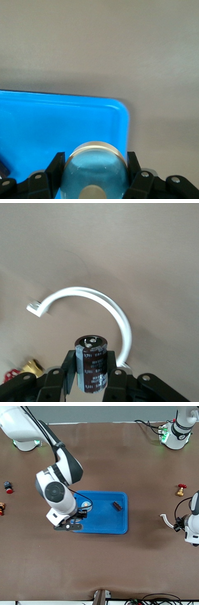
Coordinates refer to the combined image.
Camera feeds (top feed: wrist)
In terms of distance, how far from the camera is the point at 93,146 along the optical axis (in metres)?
0.14

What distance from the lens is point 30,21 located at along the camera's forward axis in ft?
1.03

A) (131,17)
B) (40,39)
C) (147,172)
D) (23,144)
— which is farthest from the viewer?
(23,144)

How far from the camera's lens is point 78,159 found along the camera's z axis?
0.13m

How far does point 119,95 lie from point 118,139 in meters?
0.09

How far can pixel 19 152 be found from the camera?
0.35 meters

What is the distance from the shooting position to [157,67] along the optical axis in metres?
0.30

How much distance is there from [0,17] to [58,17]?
0.11 m

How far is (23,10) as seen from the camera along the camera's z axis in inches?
12.26

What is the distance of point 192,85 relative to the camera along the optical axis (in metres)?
0.30

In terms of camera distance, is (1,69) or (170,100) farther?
(1,69)

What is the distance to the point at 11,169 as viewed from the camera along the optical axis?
36.1cm

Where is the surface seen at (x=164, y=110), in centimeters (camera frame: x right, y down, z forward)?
(12.9, 2.1, 31.2)

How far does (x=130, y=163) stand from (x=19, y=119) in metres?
0.29

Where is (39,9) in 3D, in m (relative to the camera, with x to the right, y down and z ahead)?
(-0.115, -0.171, 0.308)

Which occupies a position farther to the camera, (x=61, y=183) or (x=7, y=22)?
(x=7, y=22)

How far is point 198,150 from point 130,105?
0.17 metres

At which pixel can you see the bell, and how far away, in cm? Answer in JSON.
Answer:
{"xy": [95, 170], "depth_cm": 12.1}
